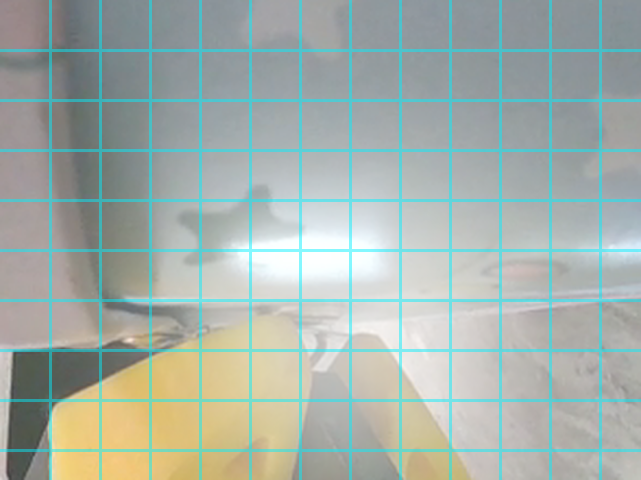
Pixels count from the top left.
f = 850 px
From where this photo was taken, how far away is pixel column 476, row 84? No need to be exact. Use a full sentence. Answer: The range from the camera to pixel column 476, row 84 is 0.06 m.
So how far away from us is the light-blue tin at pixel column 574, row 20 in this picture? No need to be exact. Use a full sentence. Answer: The camera sees the light-blue tin at pixel column 574, row 20 at a depth of 0.06 m.
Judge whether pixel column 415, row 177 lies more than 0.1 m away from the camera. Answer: no
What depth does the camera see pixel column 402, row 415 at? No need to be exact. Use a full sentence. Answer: Pixel column 402, row 415 has a depth from the camera of 0.11 m.
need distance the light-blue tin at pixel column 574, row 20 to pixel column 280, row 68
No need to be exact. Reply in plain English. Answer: Straight-line distance, the light-blue tin at pixel column 574, row 20 to pixel column 280, row 68: 0.02 m.
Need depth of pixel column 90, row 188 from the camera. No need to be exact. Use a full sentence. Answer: From where the picture was taken, pixel column 90, row 188 is about 0.07 m away.
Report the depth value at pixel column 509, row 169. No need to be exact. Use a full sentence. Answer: Pixel column 509, row 169 sits 0.06 m from the camera.
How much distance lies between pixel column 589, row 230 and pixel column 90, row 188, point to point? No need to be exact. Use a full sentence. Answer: Pixel column 589, row 230 and pixel column 90, row 188 are 0.04 m apart.
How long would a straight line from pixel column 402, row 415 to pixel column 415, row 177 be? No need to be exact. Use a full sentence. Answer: Between pixel column 402, row 415 and pixel column 415, row 177, the distance is 0.05 m.
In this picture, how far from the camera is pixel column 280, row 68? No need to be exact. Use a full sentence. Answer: The picture puts pixel column 280, row 68 at a depth of 0.06 m.
